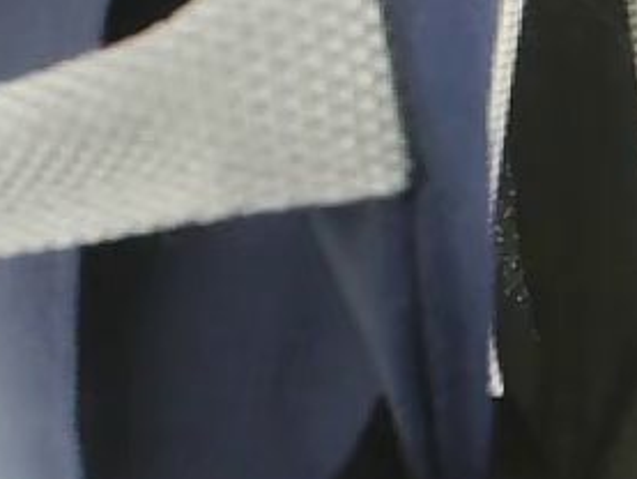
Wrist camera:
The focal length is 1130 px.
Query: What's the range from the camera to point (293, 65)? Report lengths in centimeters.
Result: 9.4cm
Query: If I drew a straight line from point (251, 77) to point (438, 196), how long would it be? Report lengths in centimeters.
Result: 1.8cm
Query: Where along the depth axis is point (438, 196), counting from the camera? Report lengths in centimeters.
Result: 9.5cm
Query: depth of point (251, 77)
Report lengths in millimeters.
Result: 95mm
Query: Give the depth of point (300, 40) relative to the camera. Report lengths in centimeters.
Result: 9.3cm
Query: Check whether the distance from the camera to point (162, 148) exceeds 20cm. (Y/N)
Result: N
